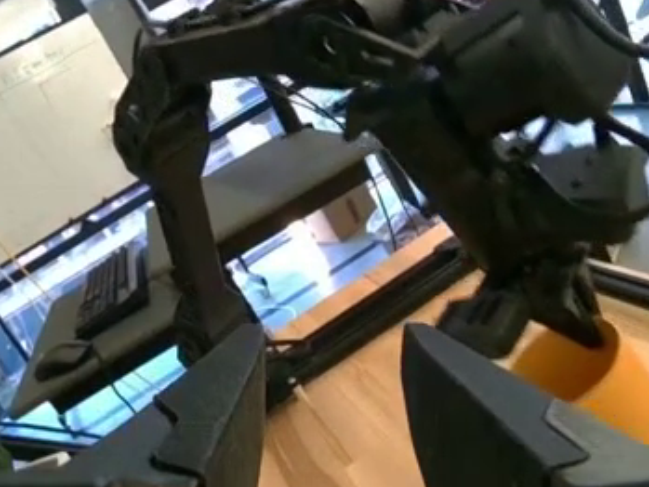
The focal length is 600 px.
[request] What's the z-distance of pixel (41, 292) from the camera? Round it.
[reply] 124in
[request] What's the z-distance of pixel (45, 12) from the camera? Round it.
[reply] 122in
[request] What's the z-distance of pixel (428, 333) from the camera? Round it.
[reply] 4in
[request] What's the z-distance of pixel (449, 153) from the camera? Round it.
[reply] 13in
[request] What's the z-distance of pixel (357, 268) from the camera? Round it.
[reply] 120in
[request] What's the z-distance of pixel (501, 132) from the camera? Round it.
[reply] 12in
